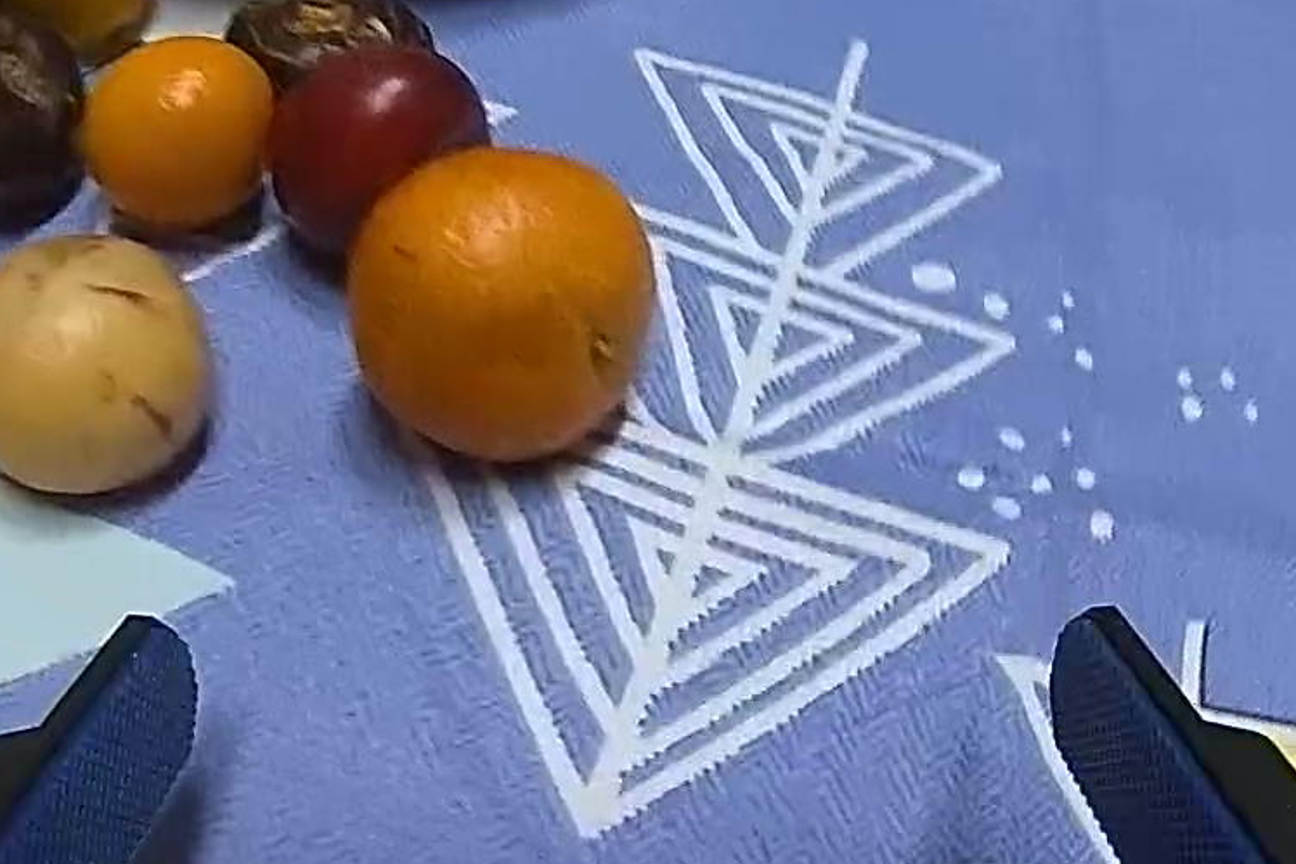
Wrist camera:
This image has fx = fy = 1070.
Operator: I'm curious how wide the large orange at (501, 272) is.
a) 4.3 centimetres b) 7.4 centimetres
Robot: a) 4.3 centimetres
